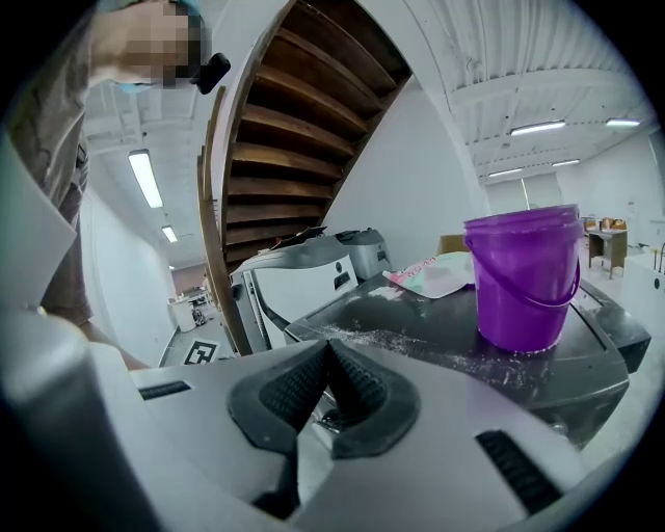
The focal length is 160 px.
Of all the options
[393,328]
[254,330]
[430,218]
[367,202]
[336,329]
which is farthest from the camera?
[367,202]

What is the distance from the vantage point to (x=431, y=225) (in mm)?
1197

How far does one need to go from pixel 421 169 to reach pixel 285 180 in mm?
1232

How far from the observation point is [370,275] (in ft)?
3.938

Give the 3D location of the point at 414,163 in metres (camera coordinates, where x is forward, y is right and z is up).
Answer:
(1.144, 0.710, 0.891)

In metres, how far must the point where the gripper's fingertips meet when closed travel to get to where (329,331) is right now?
0.223

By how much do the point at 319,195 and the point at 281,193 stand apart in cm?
47.0

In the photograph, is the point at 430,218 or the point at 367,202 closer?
the point at 430,218

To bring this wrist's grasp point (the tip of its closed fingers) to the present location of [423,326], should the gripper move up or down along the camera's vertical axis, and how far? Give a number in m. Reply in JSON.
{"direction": "down", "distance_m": 0.056}

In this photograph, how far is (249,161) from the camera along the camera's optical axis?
36.23 inches

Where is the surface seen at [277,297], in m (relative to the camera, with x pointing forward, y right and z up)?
(0.626, -0.229, -0.135)

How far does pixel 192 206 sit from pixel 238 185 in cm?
234.5

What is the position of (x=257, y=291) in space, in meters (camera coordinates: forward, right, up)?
(0.680, -0.351, -0.122)

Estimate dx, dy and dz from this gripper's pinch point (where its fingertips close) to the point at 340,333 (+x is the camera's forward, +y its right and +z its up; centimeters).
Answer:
(19.3, 2.2, -8.3)

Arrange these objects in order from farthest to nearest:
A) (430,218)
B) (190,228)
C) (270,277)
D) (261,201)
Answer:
(190,228)
(261,201)
(430,218)
(270,277)

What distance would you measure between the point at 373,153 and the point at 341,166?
1.303 ft

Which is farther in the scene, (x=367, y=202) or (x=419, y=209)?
(x=367, y=202)

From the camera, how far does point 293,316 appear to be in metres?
0.612

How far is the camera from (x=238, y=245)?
1570 mm

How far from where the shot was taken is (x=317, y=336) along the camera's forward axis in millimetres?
305

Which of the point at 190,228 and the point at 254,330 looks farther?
the point at 190,228

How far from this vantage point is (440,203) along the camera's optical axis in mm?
1111

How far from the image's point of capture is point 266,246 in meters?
1.794

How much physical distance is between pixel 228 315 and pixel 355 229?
62.87 inches

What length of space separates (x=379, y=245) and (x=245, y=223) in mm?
1291

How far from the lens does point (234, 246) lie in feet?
5.065

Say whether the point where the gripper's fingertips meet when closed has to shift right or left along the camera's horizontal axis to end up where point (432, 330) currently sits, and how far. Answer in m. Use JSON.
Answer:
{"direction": "right", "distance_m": 0.173}
